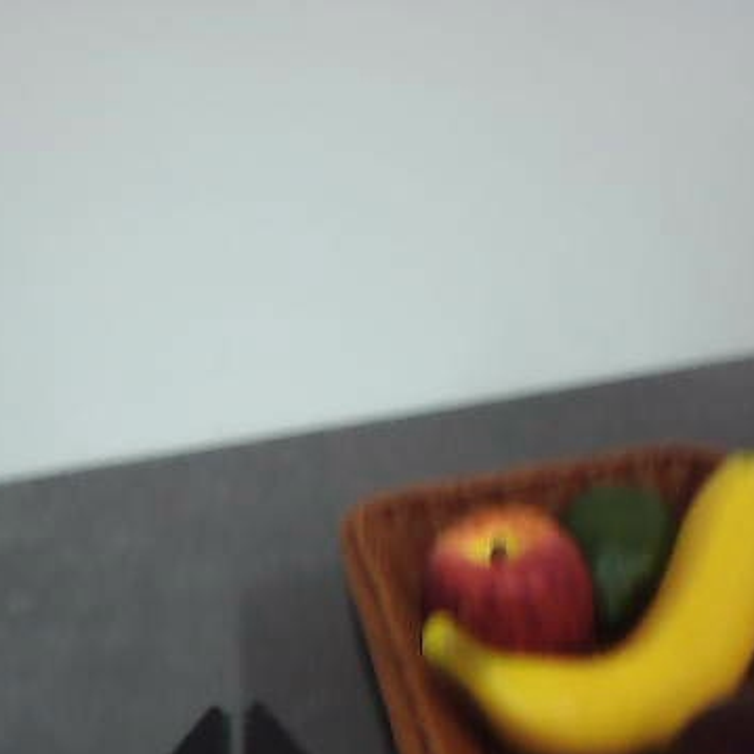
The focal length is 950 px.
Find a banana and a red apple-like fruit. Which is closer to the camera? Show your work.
Banana: pixel (603, 708), depth ≈ 33.1 cm
Red apple-like fruit: pixel (505, 572), depth ≈ 37.1 cm
Compare the depths: 33.1 < 37.1
Closer to the camera: banana
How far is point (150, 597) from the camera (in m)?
0.555
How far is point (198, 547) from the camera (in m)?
0.603
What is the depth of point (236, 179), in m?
0.668
